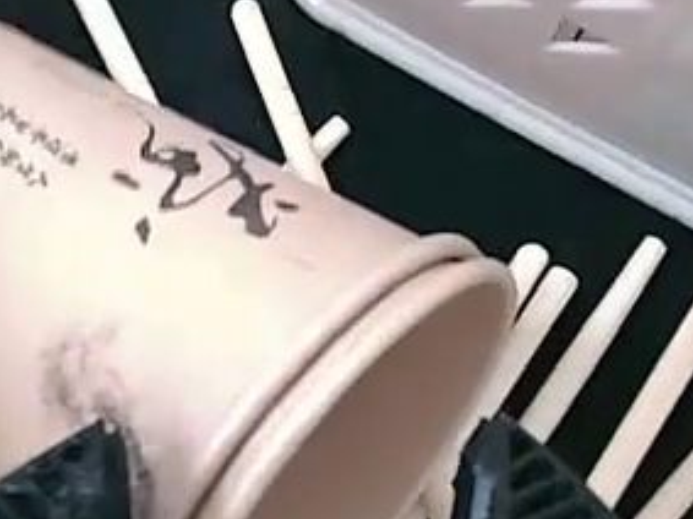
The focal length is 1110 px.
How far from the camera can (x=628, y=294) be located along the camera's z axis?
0.213 meters

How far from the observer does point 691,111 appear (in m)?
0.196

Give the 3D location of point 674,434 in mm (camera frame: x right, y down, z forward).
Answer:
(59, 32, 210)

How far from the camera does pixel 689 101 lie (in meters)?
0.194

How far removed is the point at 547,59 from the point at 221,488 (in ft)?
0.364

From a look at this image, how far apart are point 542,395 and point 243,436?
9.2cm

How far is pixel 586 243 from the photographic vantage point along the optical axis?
217 mm

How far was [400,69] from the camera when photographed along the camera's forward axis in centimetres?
22.4

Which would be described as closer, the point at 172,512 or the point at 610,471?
the point at 172,512

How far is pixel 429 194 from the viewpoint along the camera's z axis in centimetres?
21.7

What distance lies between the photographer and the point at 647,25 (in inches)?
7.18

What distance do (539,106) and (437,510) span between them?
79mm

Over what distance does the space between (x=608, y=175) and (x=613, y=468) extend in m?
0.055

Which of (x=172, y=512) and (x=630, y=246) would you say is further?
(x=630, y=246)

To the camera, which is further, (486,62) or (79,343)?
(486,62)

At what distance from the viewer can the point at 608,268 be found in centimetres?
21.6

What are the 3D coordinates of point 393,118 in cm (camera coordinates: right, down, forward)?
(0.9, -2.7, 22.1)
